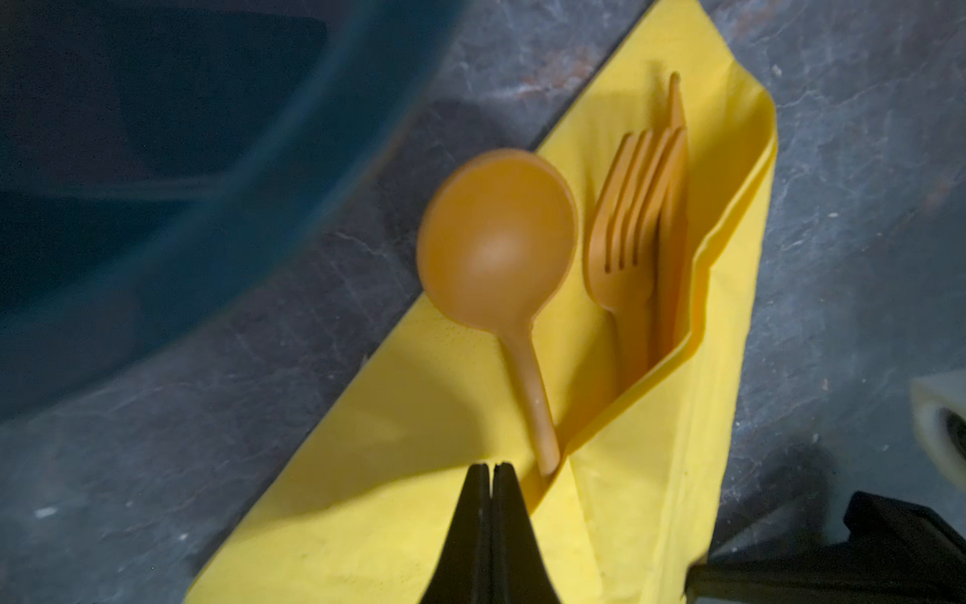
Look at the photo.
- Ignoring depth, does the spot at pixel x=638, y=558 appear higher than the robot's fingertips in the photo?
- No.
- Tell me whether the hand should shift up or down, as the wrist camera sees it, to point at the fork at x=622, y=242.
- Up.
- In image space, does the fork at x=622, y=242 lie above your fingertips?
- Yes.
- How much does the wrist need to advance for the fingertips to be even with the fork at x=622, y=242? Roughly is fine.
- About 3 cm.
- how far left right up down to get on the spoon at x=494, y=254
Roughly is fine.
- 0 cm to the right, 6 cm up.
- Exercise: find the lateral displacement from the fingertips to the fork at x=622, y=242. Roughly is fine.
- 4 cm to the right.
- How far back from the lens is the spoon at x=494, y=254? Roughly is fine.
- About 8 cm.
